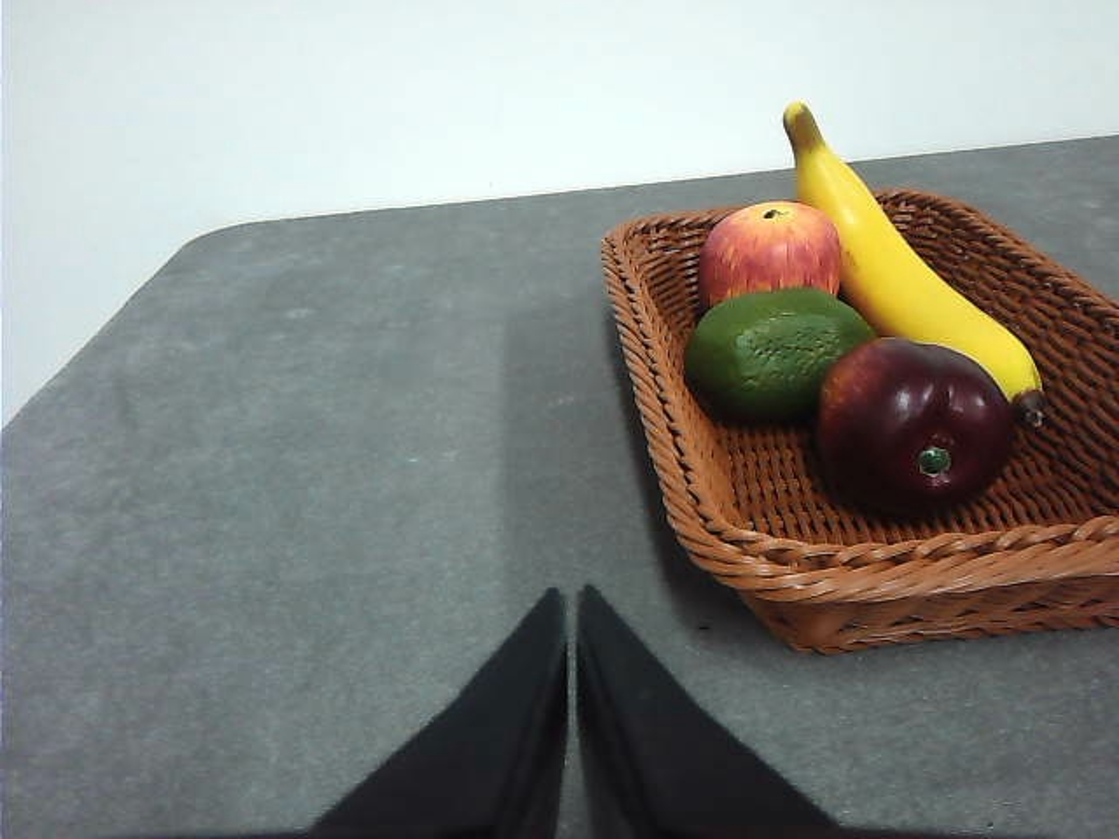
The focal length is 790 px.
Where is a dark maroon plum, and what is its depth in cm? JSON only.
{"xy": [913, 423], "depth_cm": 26.7}
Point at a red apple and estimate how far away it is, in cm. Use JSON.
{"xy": [770, 250], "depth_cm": 36.6}
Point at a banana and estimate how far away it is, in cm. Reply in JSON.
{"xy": [901, 270], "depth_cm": 36.7}
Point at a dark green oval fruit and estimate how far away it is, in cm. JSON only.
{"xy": [773, 353], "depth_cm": 32.0}
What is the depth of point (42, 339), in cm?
73.0
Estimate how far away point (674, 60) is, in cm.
64.9
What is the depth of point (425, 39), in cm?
62.5
